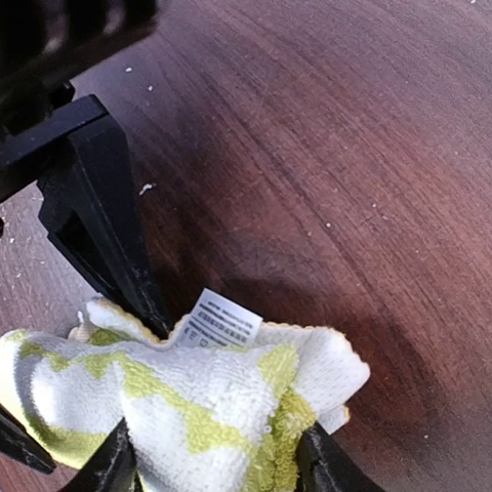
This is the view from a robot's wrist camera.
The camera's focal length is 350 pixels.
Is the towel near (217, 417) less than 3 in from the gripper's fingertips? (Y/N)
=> Y
